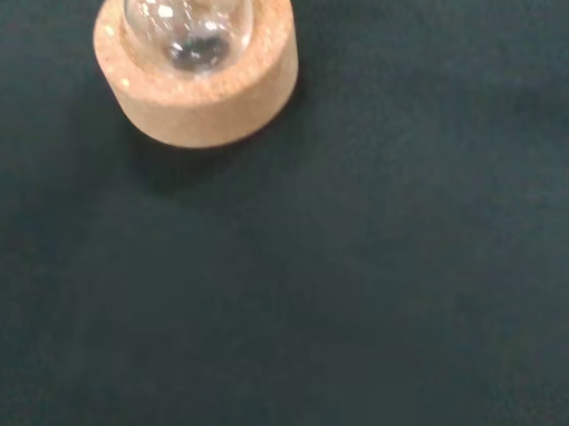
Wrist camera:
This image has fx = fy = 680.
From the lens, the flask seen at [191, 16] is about 245 millimeters away.
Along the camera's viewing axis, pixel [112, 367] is 237 millimeters out.
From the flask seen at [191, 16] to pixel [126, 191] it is 72 millimeters.
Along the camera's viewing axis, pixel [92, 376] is 236 millimeters out.
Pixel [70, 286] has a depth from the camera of 252 millimeters.
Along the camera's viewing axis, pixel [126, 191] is 269 millimeters out.
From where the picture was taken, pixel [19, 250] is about 261 millimeters away.
